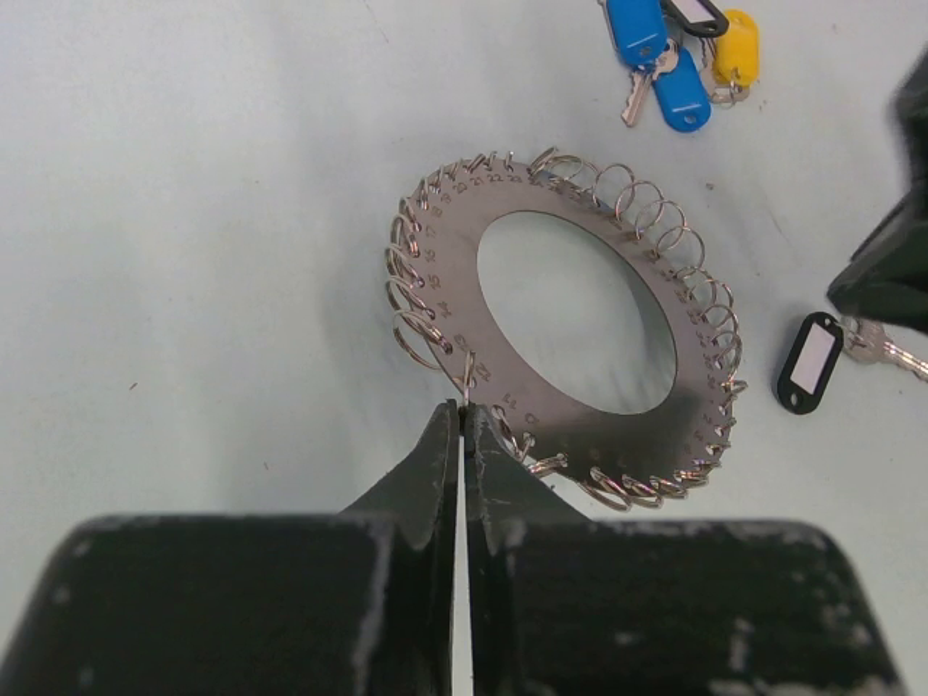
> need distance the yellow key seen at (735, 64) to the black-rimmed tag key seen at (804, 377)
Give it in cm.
Roughly 15.6 cm
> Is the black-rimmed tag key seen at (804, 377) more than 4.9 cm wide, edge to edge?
No
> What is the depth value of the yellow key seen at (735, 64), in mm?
Roughly 275 mm
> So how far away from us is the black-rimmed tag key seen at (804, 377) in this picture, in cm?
Roughly 24.0 cm
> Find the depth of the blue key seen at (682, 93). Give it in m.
Roughly 0.266 m
